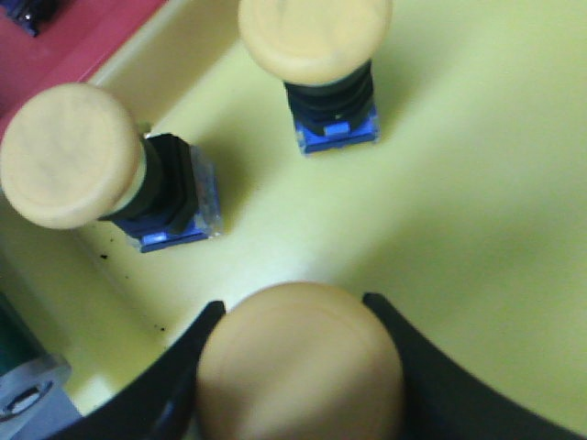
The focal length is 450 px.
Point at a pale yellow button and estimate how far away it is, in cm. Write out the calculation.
Position in the image: (300, 364)
Endpoints: (200, 361), (399, 361)
Size in pixels = 399 - 200 = 199 px
Physical size ≈ 3.7 cm
Depth = focal length · physical size / size in pixels = 450 · 3.7 / 199 = 8.4 cm
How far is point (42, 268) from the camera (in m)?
0.17
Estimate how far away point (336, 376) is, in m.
0.08
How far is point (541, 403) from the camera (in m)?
0.16
